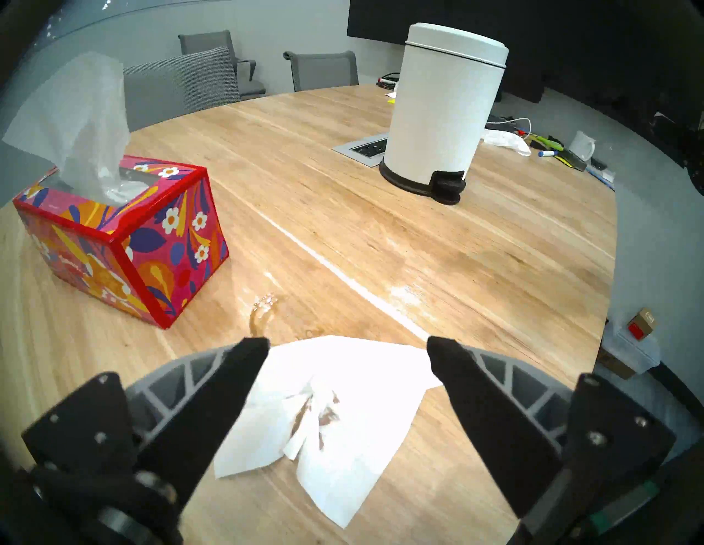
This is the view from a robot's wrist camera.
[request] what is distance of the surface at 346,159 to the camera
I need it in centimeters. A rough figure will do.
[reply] roughly 57 cm
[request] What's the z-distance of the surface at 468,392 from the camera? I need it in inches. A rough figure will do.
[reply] roughly 3 in
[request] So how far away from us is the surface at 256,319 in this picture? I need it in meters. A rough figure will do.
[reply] roughly 0.28 m
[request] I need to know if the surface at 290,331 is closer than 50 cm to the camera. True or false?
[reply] true
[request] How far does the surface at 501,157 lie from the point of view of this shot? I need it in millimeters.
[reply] roughly 719 mm
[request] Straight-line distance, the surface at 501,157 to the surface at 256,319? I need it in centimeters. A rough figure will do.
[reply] roughly 79 cm
